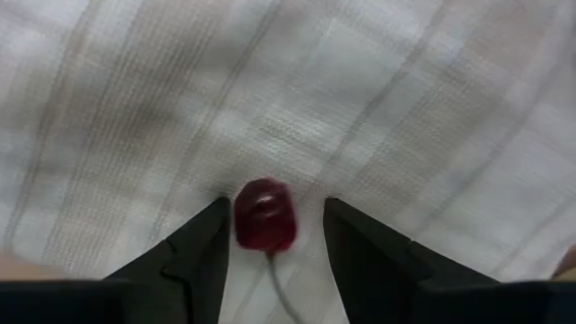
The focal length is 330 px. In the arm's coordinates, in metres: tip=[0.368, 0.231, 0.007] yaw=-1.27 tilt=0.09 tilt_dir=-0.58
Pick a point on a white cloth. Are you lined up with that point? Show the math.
White cloth: pixel (134, 89)
Going straight down, the gripper lands at: (283, 215)
Error right in the picture: about -0.042 m
Error up in the picture: about 0.042 m
Picture right, in the arm's axes = (cos(yaw), sin(yaw)) = (cos(-1.27), sin(-1.27)) = (0.296, -0.955)
Picture up, in the arm's axes = (-sin(yaw), cos(yaw)) = (0.955, 0.296)
Move = error right * picture right + error up * picture up = -0.042 * (0.296, -0.955) + 0.042 * (0.955, 0.296) = (0.028, 0.053) m
Target = tip + move = (0.368, 0.231) + (0.028, 0.053) = (0.396, 0.284) m
Distance to move = sqrt(0.028^2 + 0.053^2) = 0.060 m
Lined up (within 0.02 m)? 0.060 >= 0.02, so no
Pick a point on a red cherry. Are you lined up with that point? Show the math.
Red cherry: pixel (265, 216)
Going straight down, the gripper lands at: (283, 215)
Error right in the picture: about -0.008 m
Error up in the picture: about 0.006 m
Picture right, in the arm's axes = (cos(yaw), sin(yaw)) = (cos(-1.27), sin(-1.27)) = (0.296, -0.955)
Picture up, in the arm's axes = (-sin(yaw), cos(yaw)) = (0.955, 0.296)
Move = error right * picture right + error up * picture up = -0.008 * (0.296, -0.955) + 0.006 * (0.955, 0.296) = (0.003, 0.009) m
Target = tip + move = (0.368, 0.231) + (0.003, 0.009) = (0.371, 0.240) m
Distance to move = sqrt(0.003^2 + 0.009^2) = 0.009 m
Lined up (within 0.02 m)? 0.009 < 0.02, so yes
